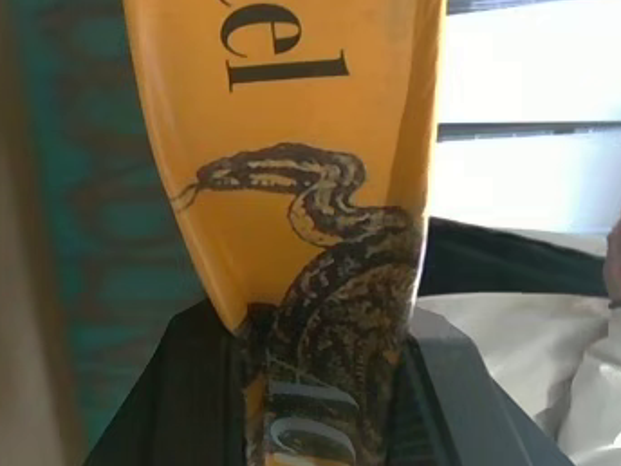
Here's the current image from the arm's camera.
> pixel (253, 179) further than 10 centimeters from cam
no
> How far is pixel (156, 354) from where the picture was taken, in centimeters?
Roughly 7.6 centimeters.
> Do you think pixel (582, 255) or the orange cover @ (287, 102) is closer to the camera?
The orange cover @ (287, 102), I think.
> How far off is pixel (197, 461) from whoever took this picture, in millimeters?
About 65 millimeters.
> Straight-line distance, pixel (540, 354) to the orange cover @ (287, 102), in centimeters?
Around 86.2 centimeters, point to point.
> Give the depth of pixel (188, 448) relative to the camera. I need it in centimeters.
Roughly 6.6 centimeters from the viewpoint.
